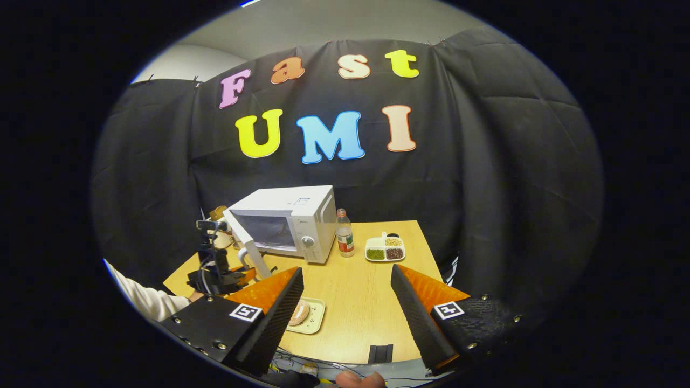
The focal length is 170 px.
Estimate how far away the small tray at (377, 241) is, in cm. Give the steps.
True size ≈ 15.2 cm
Edge pixels: (365, 247), (404, 247)
Size in pixels = 404 − 365 = 39 px
Depth = focal length × true size ÷ size in pixels = 170 × 15.2 ÷ 39 = 66.3 cm
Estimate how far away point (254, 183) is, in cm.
94.1
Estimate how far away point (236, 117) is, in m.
0.81
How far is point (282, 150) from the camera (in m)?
0.87
